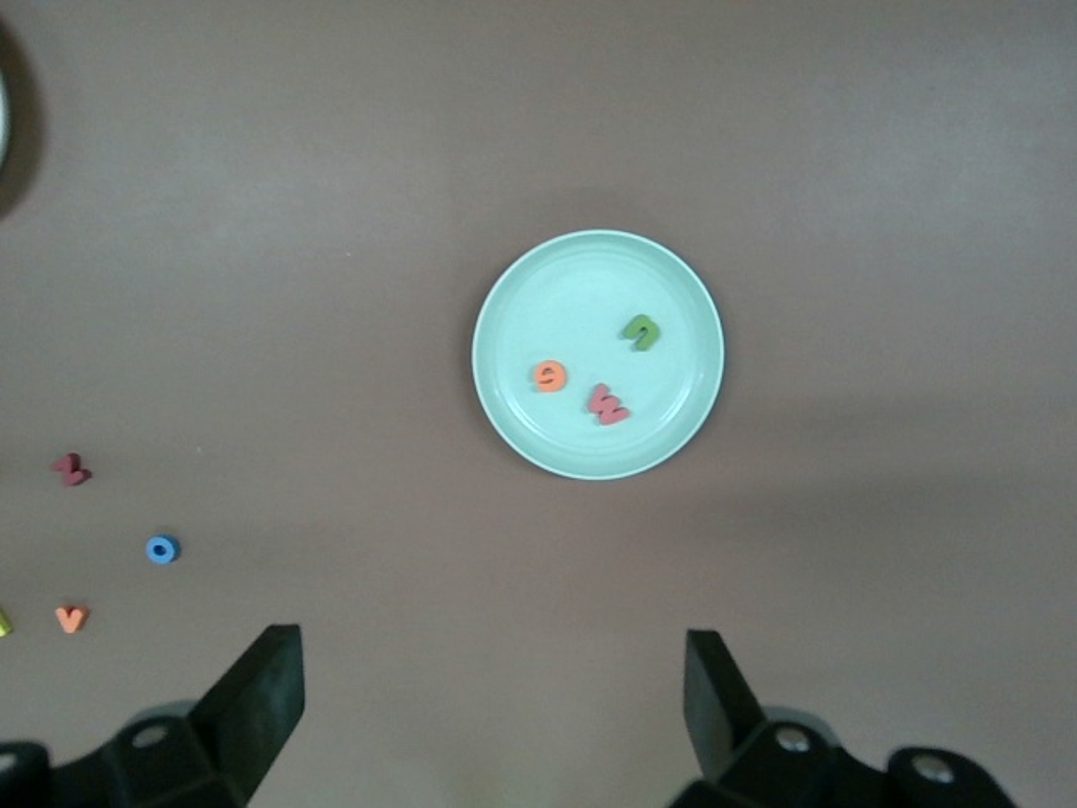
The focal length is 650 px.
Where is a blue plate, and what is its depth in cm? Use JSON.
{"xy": [562, 303], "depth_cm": 52.8}
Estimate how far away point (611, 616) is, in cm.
58.4
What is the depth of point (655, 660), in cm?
59.2
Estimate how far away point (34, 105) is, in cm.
50.9
